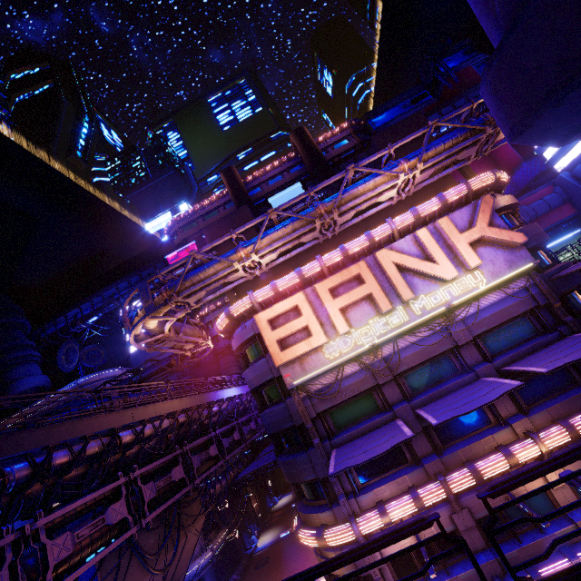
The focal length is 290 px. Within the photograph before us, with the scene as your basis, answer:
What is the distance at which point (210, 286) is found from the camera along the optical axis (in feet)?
56.4

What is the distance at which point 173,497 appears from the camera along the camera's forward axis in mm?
16688

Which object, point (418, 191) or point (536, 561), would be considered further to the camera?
point (418, 191)

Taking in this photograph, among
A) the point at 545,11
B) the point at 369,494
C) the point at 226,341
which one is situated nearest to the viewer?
the point at 545,11

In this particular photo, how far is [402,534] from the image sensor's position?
3.33 m

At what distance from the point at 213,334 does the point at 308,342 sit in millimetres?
40089

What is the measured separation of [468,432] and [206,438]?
18000 mm

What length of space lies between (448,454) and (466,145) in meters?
16.5

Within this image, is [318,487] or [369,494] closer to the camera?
[369,494]

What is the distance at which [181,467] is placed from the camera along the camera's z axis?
60.5 ft

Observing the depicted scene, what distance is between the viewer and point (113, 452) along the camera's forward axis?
13.0m

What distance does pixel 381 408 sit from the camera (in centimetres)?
1709

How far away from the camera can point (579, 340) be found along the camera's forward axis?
13.5 m

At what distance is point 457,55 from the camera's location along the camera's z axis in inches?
2108

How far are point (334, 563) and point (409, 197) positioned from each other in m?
23.8

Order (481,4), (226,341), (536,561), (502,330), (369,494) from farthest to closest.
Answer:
1. (226,341)
2. (502,330)
3. (369,494)
4. (536,561)
5. (481,4)

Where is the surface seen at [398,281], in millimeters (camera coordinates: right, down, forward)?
(6099, -489, 16469)

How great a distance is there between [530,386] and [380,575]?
12.7 m

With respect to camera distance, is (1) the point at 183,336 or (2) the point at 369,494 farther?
(1) the point at 183,336

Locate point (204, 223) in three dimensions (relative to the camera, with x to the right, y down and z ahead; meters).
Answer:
(-17.47, -13.59, 59.16)

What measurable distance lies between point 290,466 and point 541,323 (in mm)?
16688

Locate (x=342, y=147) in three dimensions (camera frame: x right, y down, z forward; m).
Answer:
(10.31, -28.24, 57.38)

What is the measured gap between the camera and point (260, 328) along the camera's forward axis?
17328 millimetres
